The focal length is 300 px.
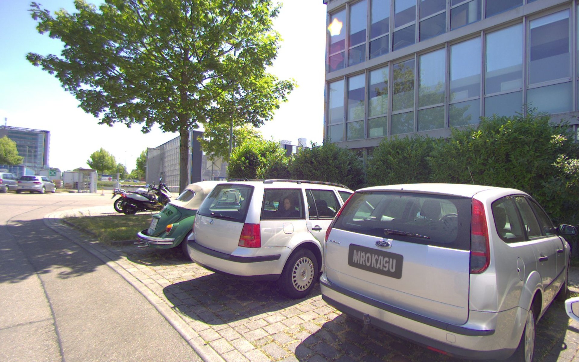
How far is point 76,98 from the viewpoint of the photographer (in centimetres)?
950

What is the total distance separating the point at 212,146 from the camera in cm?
1911

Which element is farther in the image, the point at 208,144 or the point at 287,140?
the point at 287,140

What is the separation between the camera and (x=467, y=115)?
11.0 m

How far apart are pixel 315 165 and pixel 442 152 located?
4243 mm

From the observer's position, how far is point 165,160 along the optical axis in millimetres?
54978

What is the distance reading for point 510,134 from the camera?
6657mm

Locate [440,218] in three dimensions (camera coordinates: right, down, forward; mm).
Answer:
(1263, 289, 2525)

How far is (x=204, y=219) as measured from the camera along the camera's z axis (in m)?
3.88

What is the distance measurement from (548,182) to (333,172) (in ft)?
19.3

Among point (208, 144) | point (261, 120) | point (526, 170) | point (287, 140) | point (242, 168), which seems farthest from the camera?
point (287, 140)

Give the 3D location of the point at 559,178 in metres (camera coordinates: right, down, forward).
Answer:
(4.94, -0.08, 5.47)

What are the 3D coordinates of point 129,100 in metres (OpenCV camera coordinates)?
(-5.02, -2.48, 9.20)

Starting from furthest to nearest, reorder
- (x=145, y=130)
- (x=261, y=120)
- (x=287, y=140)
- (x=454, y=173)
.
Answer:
(x=287, y=140) > (x=145, y=130) > (x=261, y=120) > (x=454, y=173)

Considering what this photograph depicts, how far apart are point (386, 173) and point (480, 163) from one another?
8.50ft

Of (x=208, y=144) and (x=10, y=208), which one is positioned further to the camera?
(x=208, y=144)

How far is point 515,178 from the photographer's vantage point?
6.52m

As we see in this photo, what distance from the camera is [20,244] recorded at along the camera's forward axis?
6292 millimetres

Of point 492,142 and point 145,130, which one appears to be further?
point 145,130

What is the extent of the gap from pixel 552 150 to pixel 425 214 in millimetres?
5961

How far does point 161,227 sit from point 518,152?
7.61m

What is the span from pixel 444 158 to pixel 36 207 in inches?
651

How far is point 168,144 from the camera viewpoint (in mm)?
53857
